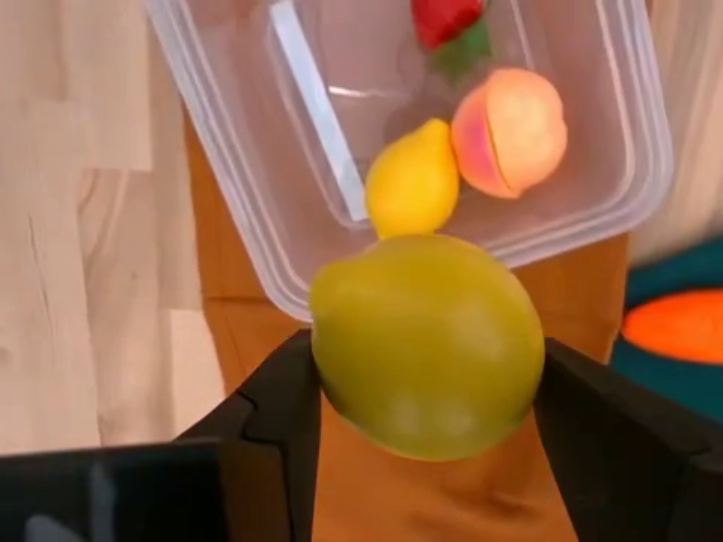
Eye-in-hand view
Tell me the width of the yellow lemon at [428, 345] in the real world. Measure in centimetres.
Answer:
About 4.3 centimetres.
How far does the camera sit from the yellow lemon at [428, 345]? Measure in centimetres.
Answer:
About 8.1 centimetres.
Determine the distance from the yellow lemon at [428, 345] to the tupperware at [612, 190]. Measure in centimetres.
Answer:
About 15.8 centimetres.
